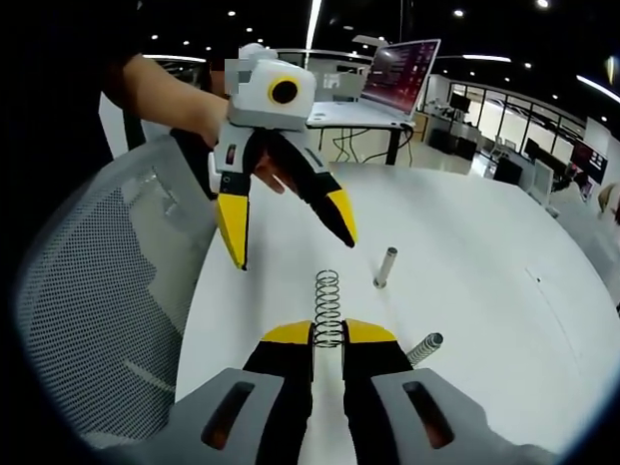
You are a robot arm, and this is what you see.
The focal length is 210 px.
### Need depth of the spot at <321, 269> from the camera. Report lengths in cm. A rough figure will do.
26 cm

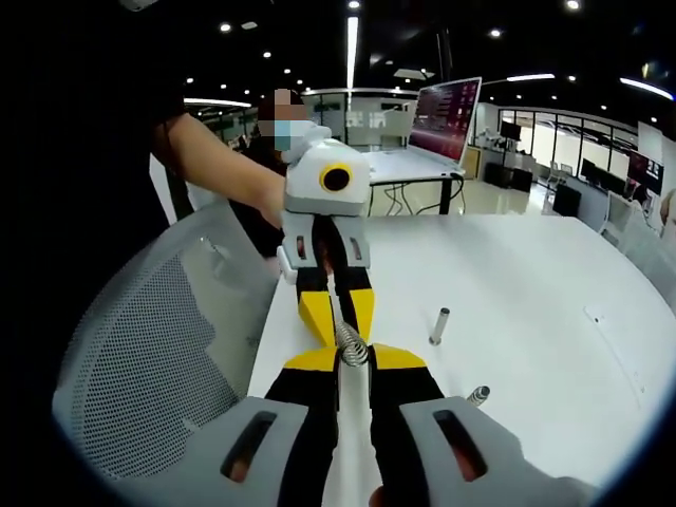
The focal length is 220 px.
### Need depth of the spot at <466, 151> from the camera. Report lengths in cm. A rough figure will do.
42 cm

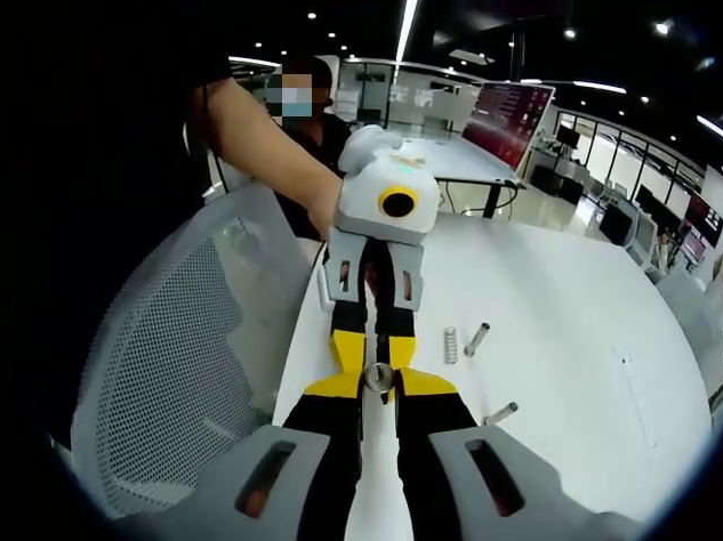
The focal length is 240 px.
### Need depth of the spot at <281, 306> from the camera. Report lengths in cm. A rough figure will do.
32 cm

